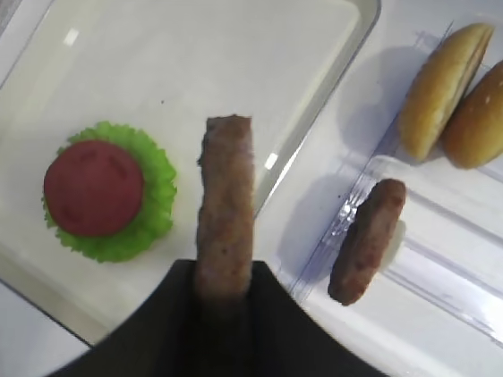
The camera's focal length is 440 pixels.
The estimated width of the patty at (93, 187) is 8.3 cm.
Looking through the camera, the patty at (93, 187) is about 35.6 cm away.
